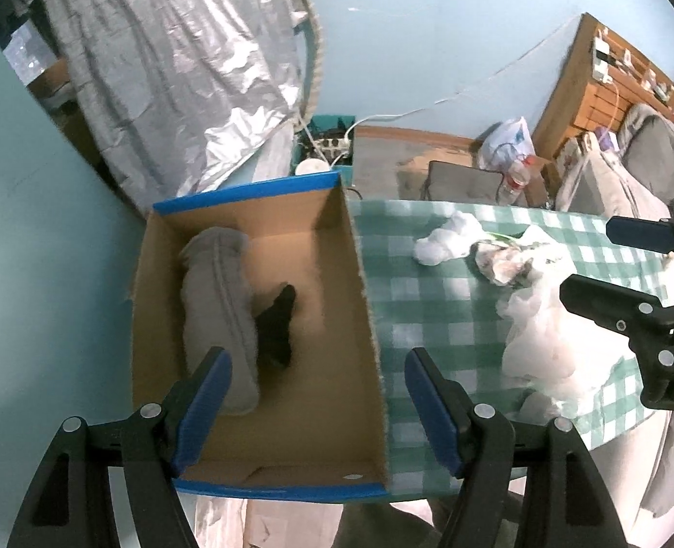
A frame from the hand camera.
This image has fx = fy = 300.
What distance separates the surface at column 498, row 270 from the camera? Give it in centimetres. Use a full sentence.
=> The z-distance from the camera to the surface at column 498, row 270 is 32.7 cm.
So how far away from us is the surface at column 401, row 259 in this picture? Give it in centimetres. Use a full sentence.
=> The camera depth at the surface at column 401, row 259 is 37.8 cm.
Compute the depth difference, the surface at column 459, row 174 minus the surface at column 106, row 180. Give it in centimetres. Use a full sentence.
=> The surface at column 459, row 174 is more remote from the camera than the surface at column 106, row 180 by 68.6 cm.
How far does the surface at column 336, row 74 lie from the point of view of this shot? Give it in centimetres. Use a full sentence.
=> The depth of the surface at column 336, row 74 is 106.9 cm.
